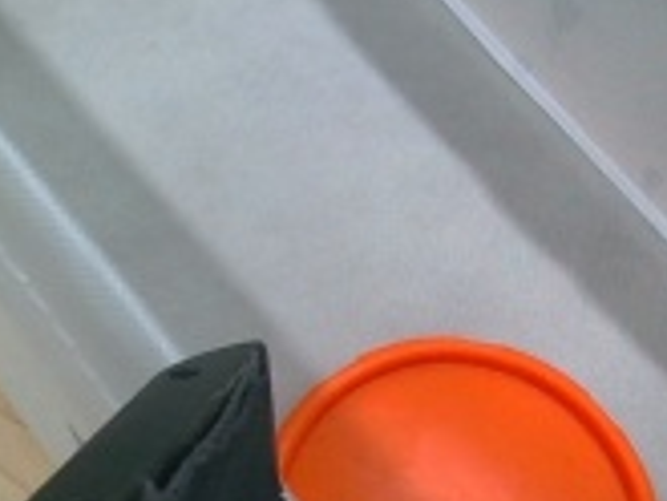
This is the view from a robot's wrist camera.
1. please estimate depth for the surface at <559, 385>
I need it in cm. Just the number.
34.0
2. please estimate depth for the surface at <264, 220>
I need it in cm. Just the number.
38.1
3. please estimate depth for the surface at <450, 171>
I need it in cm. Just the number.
40.4
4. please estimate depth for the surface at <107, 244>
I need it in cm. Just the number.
36.7
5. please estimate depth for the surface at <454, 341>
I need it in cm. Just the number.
34.7
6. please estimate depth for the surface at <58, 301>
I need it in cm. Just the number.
15.4
